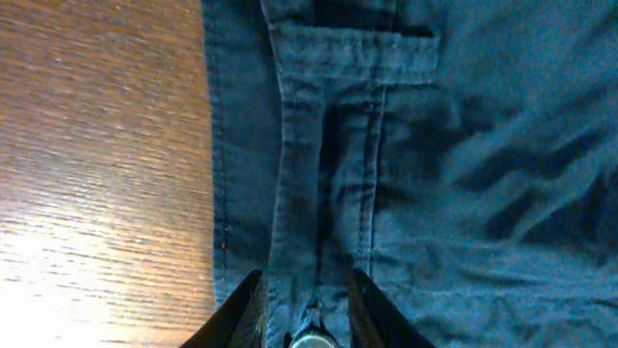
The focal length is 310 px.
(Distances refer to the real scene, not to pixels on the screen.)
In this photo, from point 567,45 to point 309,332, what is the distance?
0.132 metres

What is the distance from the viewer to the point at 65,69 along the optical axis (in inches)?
3.39

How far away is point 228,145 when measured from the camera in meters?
0.098

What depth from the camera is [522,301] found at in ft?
0.426

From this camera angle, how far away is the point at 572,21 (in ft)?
0.326

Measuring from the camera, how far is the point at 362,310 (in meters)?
0.072

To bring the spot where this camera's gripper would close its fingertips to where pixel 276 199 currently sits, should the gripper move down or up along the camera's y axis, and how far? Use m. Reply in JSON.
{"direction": "up", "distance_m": 0.026}

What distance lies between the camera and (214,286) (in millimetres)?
111

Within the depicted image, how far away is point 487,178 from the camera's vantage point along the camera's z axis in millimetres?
113

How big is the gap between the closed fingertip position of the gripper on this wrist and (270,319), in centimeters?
2.9

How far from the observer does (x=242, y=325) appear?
66mm

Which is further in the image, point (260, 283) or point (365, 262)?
point (365, 262)

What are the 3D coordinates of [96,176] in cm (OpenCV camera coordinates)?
(-6.6, 0.0, 9.6)

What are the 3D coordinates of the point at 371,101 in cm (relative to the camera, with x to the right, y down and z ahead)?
(1.9, -2.3, 9.9)

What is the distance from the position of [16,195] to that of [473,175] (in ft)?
0.488

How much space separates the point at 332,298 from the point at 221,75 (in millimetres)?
84

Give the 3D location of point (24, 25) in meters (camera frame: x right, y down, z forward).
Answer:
(-0.075, -0.039, 0.082)

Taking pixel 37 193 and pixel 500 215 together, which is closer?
pixel 37 193

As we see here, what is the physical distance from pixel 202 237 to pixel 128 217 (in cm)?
2.4

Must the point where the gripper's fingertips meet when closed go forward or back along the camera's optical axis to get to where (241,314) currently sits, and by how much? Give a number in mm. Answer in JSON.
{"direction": "back", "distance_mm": 29}

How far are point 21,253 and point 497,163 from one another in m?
0.164

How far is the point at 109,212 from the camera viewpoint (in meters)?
0.099

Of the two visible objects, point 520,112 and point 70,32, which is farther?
point 520,112

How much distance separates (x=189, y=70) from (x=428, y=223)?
9.3cm

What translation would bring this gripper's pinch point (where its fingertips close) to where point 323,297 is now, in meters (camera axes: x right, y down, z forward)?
(0.006, 0.011, 0.018)
